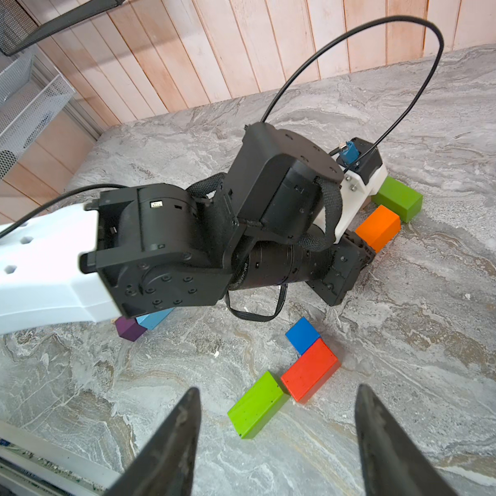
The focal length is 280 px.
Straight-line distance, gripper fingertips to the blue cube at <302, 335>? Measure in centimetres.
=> 22.6cm
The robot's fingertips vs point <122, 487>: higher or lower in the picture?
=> higher
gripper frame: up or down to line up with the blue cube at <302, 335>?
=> down
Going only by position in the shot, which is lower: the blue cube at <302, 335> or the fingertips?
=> the fingertips
